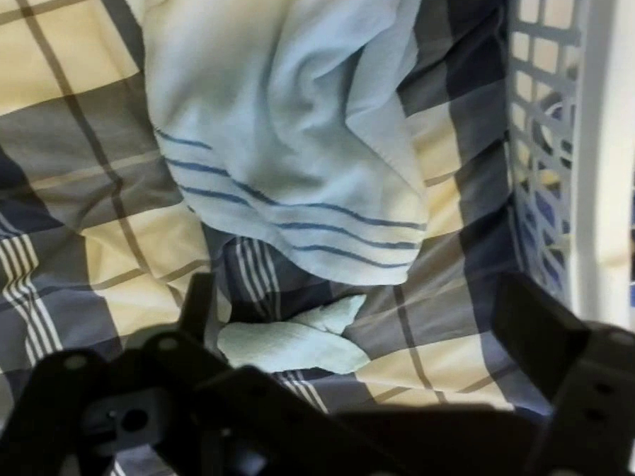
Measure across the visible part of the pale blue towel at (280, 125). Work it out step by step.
Physical size ≈ 23.3 cm
Edge pixels: (154, 125), (406, 125)
Apparent size = 406 − 154 = 252 px
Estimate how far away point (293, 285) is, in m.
0.566
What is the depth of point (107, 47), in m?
0.473
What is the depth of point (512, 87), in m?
0.477
